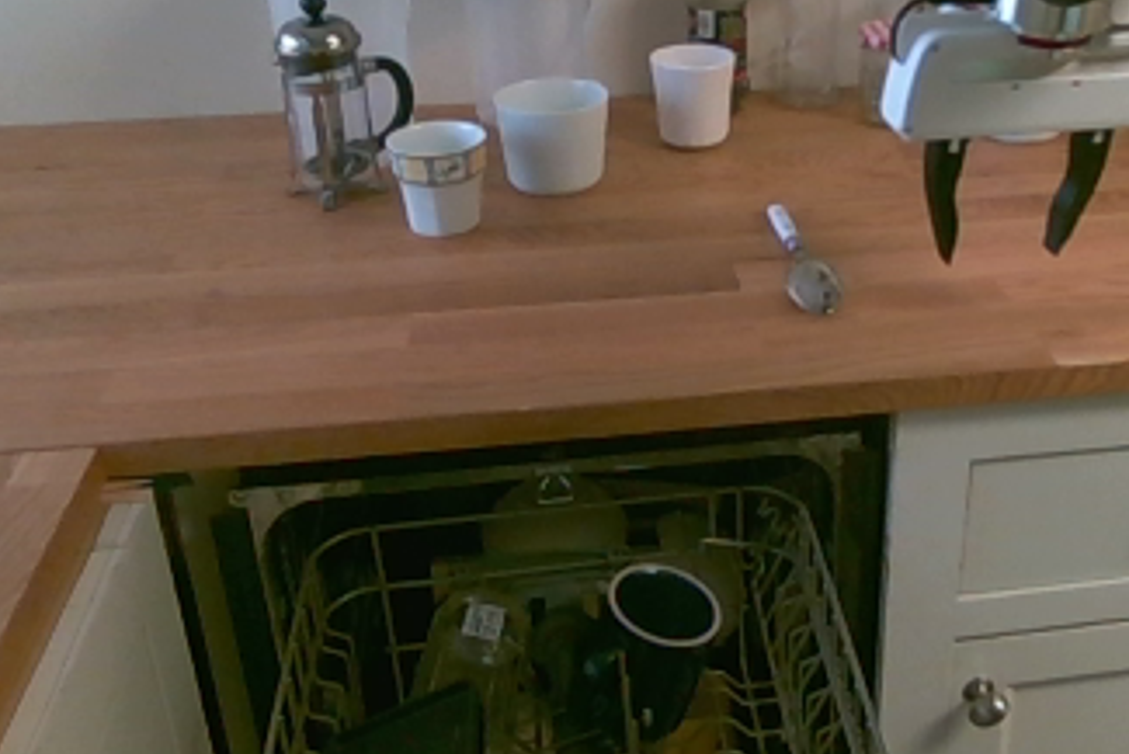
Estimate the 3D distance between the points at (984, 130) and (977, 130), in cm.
0.5
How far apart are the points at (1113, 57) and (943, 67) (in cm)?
12.3
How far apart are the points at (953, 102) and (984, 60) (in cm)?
3.2
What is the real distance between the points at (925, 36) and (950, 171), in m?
0.099
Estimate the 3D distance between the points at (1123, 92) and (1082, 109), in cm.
3.1
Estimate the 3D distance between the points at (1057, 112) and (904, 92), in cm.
11.1
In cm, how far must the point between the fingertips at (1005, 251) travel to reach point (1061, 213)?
4.7
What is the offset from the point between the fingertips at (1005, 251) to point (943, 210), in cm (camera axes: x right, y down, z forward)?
-4.9, -2.8, -3.6
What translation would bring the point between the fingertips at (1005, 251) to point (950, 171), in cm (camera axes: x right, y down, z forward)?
-4.8, -5.2, -6.0
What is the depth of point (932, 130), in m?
0.887
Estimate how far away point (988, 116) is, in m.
0.895
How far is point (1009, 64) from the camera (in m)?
0.884
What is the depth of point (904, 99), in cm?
87.5
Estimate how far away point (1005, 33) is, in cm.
87.1
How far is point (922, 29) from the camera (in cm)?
86.7
